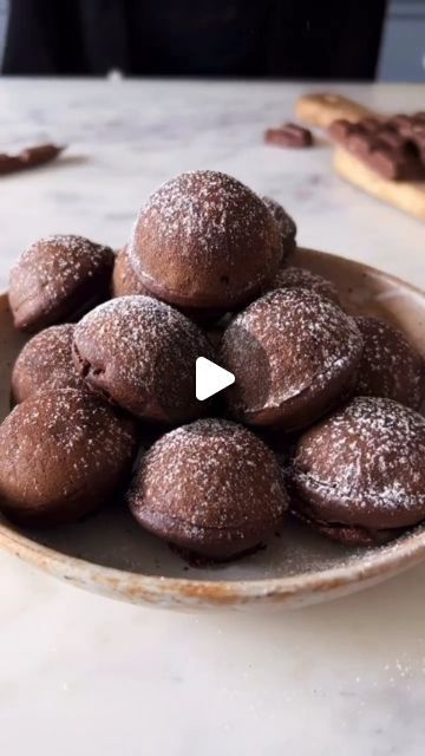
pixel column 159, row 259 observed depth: 543mm.
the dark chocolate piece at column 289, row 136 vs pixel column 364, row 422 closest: Pixel column 364, row 422.
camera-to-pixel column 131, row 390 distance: 519mm.
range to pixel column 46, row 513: 508mm.
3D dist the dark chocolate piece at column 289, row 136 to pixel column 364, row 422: 413mm.
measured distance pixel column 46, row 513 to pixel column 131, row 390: 54mm.
